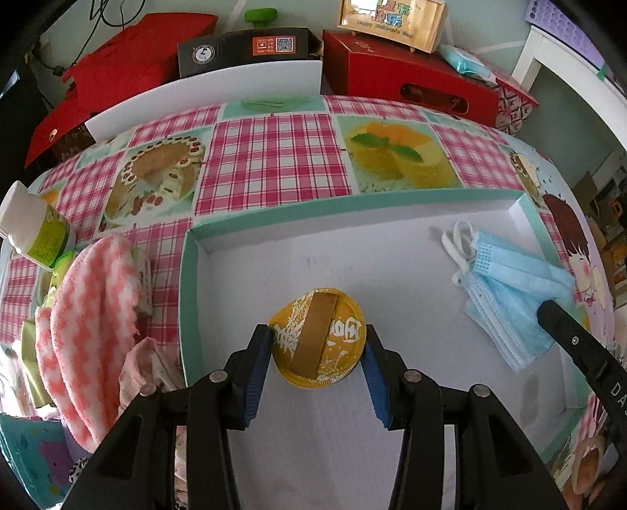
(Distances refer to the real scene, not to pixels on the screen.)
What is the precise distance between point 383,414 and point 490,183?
0.26 metres

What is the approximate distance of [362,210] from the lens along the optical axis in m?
0.15

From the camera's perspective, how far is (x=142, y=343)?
9.9 centimetres

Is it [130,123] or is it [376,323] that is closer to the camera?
[376,323]

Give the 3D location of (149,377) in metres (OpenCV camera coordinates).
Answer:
(-0.082, 0.054, 0.092)

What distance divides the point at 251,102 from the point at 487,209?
10.85 inches

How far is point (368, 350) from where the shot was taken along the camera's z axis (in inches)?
4.00

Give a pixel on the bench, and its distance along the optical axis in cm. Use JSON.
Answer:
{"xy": [274, 157], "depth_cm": 19.1}

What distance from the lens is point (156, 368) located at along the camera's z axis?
97 millimetres

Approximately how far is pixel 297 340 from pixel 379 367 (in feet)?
0.15

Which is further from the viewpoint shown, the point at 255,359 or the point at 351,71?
the point at 351,71

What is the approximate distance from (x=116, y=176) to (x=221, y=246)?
0.18 metres

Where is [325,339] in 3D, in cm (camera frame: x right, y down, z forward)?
(0.6, 3.4, 11.2)

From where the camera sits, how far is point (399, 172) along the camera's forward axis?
19.1cm

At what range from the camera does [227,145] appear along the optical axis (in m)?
0.20

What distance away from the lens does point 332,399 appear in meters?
0.12

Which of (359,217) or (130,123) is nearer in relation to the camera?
(359,217)

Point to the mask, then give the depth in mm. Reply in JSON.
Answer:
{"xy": [517, 290], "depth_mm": 124}

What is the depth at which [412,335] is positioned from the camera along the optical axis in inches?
5.35
